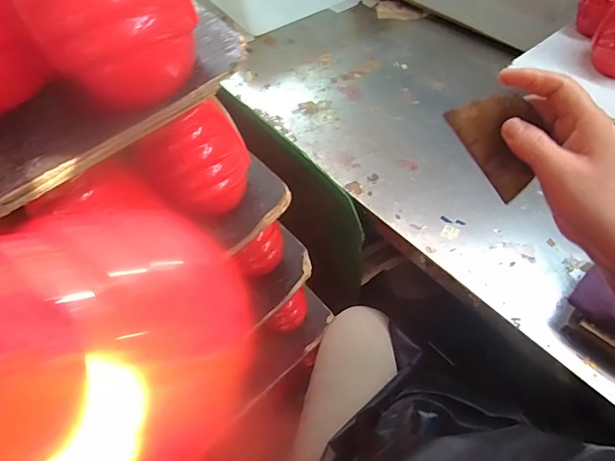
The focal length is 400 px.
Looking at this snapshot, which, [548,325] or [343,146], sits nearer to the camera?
[548,325]

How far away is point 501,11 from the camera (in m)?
0.786

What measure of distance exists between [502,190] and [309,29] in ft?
2.914

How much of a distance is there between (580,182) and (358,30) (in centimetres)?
90.2

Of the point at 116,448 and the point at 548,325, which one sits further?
the point at 548,325

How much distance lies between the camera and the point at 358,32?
99.7 cm

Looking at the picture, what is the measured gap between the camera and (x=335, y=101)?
82.7 centimetres

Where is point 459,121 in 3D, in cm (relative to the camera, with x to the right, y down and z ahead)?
(11.7, -8.4, 29.0)

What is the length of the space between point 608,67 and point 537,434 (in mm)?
576

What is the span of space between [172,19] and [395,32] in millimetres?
872

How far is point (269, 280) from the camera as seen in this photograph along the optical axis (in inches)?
25.13

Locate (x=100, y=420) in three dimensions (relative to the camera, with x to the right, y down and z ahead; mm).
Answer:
(-66, 61, 142)

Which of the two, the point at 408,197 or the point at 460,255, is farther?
the point at 408,197

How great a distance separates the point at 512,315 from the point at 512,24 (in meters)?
0.640

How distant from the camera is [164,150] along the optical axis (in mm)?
355

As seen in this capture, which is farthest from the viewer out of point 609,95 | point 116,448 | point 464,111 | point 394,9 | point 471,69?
point 394,9

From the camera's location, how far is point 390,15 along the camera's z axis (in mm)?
1010

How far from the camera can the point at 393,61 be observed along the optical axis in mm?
863

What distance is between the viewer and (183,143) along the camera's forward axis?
0.357 metres

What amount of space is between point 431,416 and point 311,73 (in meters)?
0.731

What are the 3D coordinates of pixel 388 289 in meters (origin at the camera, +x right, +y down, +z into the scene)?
(0.168, 0.119, 0.814)

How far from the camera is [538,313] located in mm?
519

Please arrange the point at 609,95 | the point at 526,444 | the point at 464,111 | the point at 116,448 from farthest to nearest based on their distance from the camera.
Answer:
the point at 609,95 > the point at 526,444 > the point at 464,111 > the point at 116,448
